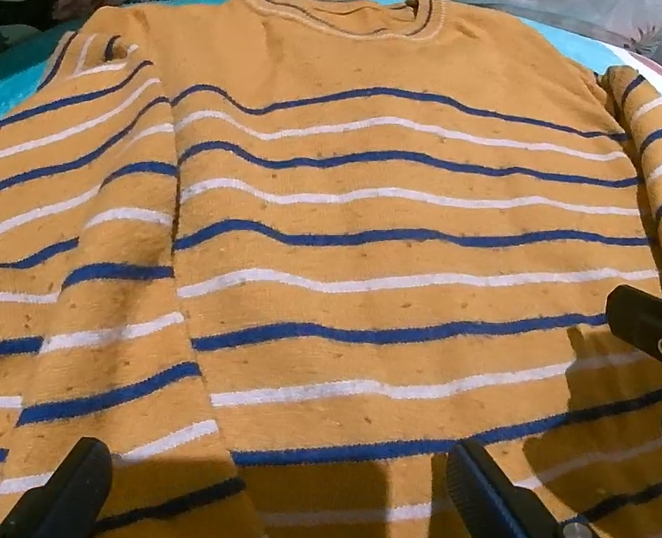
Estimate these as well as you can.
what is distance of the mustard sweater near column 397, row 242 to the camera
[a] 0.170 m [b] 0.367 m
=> a
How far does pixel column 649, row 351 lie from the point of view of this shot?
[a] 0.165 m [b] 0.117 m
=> b
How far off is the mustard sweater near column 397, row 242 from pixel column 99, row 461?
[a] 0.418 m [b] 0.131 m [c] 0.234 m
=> b
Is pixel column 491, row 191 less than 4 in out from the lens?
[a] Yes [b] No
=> b
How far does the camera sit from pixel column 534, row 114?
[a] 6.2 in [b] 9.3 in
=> b
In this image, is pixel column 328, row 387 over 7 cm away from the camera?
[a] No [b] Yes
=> b
